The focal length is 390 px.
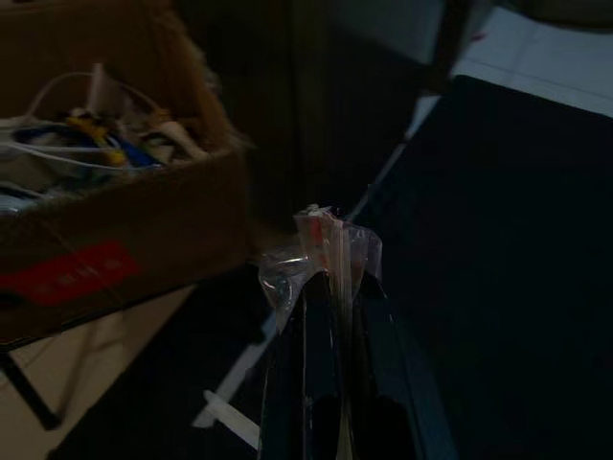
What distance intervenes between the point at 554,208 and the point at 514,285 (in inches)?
9.78

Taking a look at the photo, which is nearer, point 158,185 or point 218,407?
point 158,185

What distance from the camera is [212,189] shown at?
31.8 centimetres

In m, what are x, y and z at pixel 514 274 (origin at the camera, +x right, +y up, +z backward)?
(0.450, -0.106, -0.834)

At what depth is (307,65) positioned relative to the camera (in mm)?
558

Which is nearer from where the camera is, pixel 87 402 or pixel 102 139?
pixel 102 139

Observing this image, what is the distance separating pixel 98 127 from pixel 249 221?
0.228m

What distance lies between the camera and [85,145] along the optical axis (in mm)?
436

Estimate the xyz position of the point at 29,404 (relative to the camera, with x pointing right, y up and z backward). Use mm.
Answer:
(-503, -327, -710)

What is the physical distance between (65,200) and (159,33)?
328 millimetres

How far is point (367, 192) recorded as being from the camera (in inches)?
38.99

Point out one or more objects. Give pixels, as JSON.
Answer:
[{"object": "clear plastic wrapper", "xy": [325, 244]}]

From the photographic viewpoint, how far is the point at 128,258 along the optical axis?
33.9cm

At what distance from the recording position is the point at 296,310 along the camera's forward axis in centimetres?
8.7

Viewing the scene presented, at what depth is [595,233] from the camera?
88.4 cm

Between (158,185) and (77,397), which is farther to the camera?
(77,397)

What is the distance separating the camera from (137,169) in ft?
1.453

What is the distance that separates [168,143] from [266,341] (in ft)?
1.419
